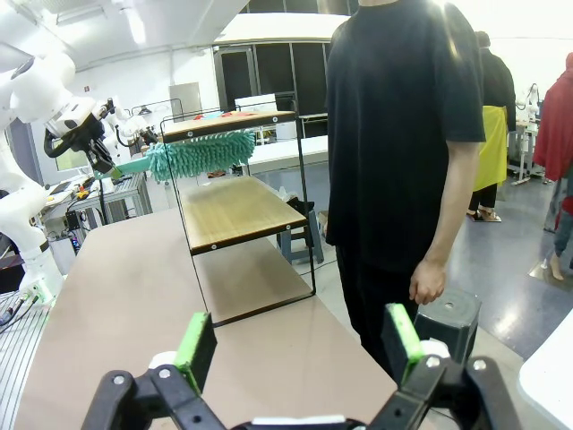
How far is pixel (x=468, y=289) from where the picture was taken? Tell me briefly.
Roughly 169.5 centimetres.
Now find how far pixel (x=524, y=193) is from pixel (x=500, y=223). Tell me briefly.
Around 98.4 centimetres.
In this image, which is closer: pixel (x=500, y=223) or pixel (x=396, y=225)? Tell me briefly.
Pixel (x=396, y=225) is closer.
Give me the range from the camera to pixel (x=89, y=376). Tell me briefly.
Around 43.6 centimetres.
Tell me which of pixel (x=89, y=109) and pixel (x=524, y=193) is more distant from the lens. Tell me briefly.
Pixel (x=524, y=193), by depth.
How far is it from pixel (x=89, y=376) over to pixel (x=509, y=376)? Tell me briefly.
Around 152.5 centimetres, point to point.
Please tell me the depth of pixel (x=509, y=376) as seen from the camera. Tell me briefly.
It's roughly 106.4 centimetres from the lens.
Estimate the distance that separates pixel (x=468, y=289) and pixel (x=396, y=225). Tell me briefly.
Estimated: 140.9 centimetres.
